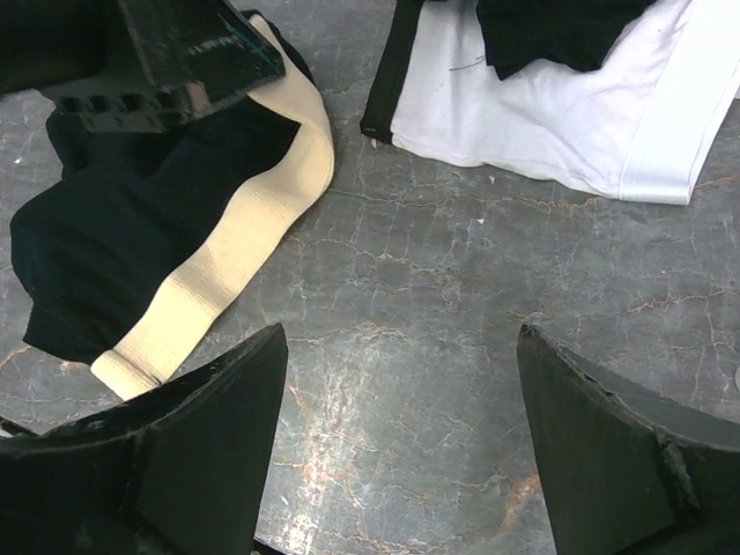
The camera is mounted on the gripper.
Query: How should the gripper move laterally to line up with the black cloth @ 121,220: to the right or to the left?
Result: left
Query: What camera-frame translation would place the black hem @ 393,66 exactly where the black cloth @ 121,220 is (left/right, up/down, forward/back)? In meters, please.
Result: left by 0.152, down by 0.091, back by 0.012
